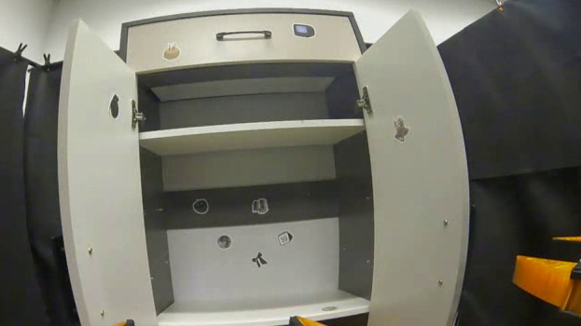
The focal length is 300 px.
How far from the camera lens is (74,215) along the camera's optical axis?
0.853 feet

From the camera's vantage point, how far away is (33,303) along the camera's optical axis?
2.267ft

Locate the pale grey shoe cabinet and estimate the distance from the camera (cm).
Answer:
(245, 40), 52.4 cm

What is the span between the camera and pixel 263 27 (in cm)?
53.6

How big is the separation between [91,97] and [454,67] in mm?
1230

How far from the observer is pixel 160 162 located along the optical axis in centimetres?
72.3

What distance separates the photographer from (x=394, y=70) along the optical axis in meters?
0.427

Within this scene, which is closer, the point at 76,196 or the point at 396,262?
the point at 76,196

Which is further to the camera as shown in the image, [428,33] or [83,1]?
[83,1]

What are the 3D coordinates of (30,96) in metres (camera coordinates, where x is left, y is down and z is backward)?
(1.030, -0.364, -0.855)

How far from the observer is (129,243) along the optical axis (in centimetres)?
40.6

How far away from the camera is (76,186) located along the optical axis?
0.901 feet

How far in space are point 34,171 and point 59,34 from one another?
110.8 cm

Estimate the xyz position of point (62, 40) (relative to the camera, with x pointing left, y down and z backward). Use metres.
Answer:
(1.246, -0.891, -1.236)

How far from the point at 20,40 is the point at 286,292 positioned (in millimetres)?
1911

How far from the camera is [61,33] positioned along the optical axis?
1.245m

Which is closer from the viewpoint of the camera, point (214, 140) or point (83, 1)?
point (214, 140)

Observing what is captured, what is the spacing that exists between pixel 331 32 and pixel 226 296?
0.768 metres
